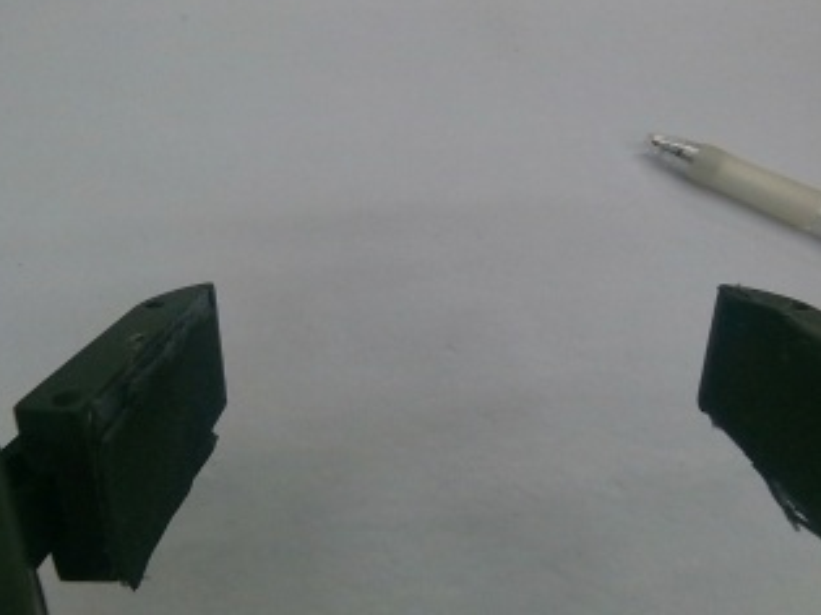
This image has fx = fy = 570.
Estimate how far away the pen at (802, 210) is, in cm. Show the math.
Physical span ≈ 1.2 cm
Edge pixels: (795, 228), (811, 189)
Span in pixels = sqrt((811 - 795)^2 + (228 - 189)^2) = 42 px
Depth = focal length * physical span / span in pixels = 570 * 1.2 / 42 = 16.3 cm
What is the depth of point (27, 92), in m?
0.185
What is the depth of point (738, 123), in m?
0.202
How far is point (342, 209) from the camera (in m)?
0.166
